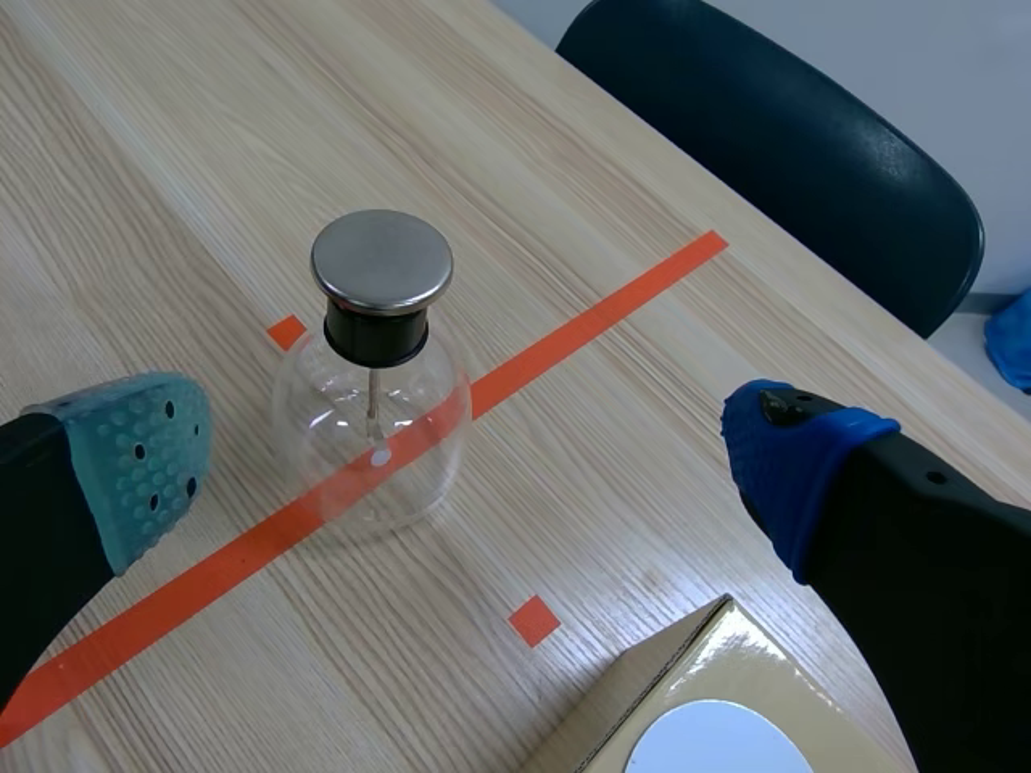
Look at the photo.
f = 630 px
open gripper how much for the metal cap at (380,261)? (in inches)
1.9 in or so.
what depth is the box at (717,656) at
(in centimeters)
Approximately 21.8 cm.
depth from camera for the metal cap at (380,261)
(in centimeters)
Its depth is about 22.0 cm.
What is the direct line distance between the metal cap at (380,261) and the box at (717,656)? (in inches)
Around 7.1 in.
